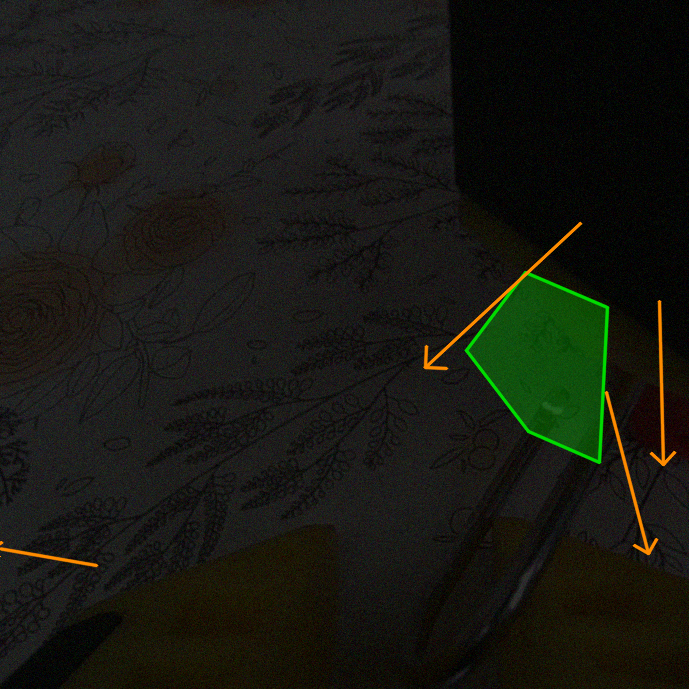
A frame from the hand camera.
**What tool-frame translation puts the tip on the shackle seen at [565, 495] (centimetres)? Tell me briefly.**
Move the gripper 2.3 cm to the right, 1.7 cm up and 0.6 cm back.

